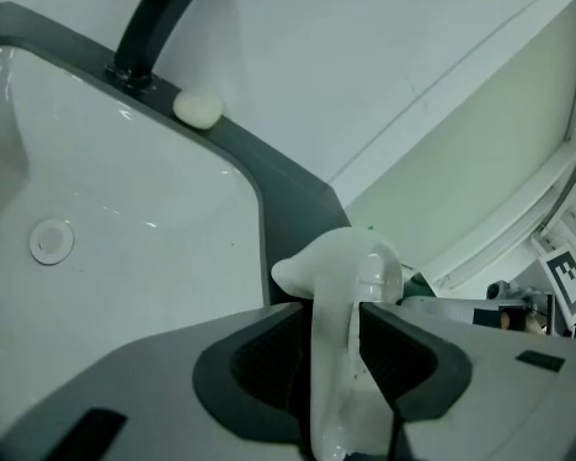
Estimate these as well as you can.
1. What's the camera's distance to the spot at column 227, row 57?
Around 19.5 centimeters.
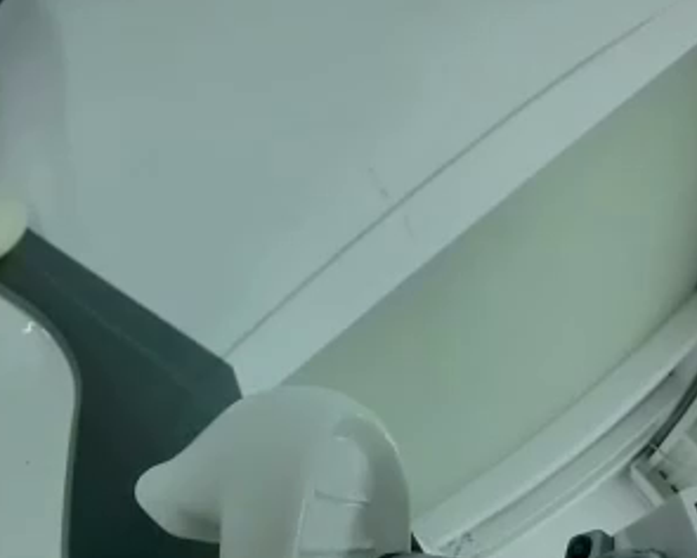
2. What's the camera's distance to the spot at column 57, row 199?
Around 24.5 centimeters.
